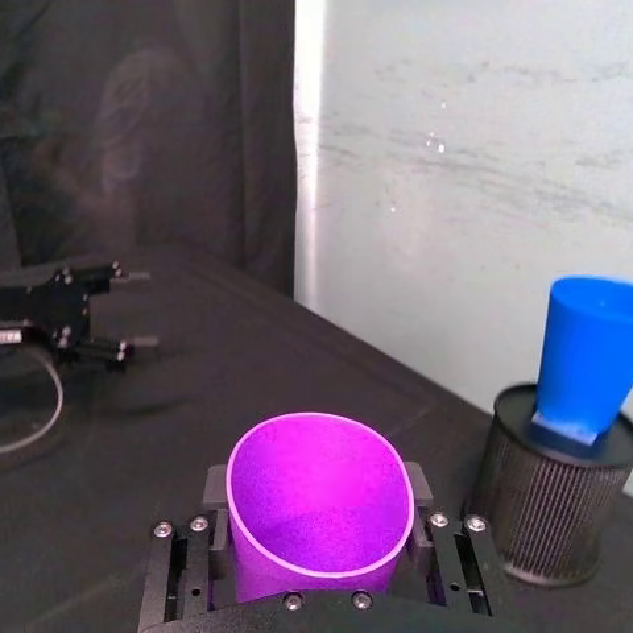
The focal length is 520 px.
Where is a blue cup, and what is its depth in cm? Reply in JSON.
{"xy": [607, 323], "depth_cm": 27.2}
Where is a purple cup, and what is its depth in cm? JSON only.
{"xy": [319, 488], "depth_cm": 16.8}
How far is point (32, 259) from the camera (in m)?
0.811
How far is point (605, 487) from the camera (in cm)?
28.8
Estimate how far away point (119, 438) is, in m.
0.442
